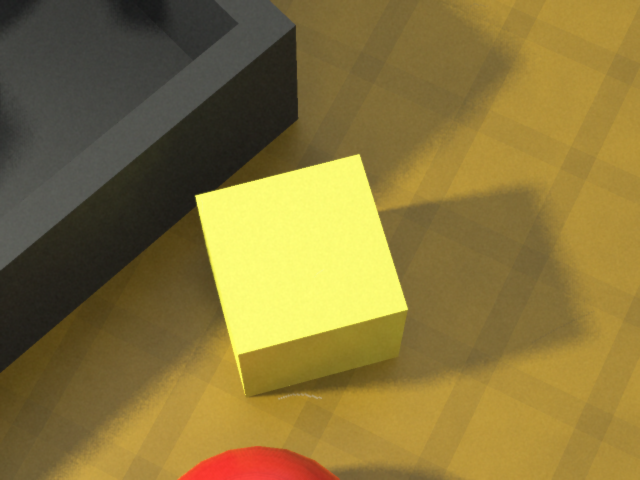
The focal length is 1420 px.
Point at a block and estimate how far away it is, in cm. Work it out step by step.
Pixel: (303, 274)
Edges: (219, 297), (389, 251)
Apparent span = sqrt((389 - 219)**2 + (297 - 251)**2) = 176 px
Physical span ~ 5.8 cm
Distance = focal length * physical span / apparent span = 1420 * 5.8 / 176 = 46.8 cm
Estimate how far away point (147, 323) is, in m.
0.52
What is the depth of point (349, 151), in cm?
54.8
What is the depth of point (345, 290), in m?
0.47
